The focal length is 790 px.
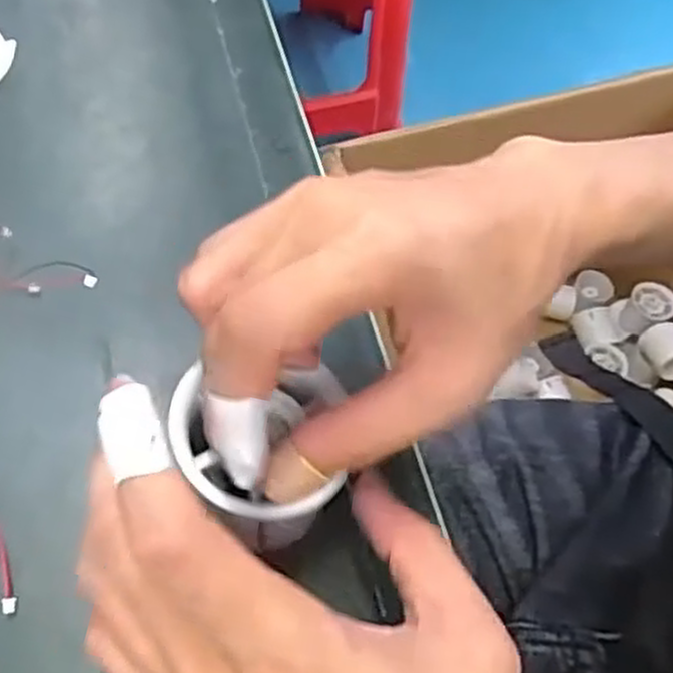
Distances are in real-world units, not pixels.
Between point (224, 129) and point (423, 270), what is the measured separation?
202 millimetres

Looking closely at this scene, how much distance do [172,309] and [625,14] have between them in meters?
1.845

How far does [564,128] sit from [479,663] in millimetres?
739

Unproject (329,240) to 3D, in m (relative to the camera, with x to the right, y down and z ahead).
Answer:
(-0.002, -0.025, 0.204)

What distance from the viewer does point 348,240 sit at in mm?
202

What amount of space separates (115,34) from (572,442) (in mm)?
330

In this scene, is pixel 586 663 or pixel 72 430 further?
pixel 586 663

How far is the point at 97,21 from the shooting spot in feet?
1.316

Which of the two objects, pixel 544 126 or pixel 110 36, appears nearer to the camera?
pixel 110 36

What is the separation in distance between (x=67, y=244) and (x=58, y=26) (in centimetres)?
14.6

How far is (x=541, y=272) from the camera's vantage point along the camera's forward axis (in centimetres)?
23.7

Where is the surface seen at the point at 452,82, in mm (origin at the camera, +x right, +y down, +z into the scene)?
(256, -576, 1799)

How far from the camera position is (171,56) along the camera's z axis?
1.294 feet

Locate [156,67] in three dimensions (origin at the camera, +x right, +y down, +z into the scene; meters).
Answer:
(-0.093, -0.140, 0.391)

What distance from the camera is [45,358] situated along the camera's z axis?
0.305 meters

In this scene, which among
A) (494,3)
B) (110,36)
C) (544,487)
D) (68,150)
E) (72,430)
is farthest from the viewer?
(494,3)

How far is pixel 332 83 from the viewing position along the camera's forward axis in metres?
1.430

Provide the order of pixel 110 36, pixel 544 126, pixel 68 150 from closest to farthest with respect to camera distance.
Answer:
1. pixel 68 150
2. pixel 110 36
3. pixel 544 126

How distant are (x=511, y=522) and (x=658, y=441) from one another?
0.091 m

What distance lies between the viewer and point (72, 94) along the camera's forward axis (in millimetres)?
373

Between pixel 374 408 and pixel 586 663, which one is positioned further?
pixel 586 663

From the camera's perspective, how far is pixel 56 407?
301 millimetres

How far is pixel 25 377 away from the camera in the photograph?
30.0cm
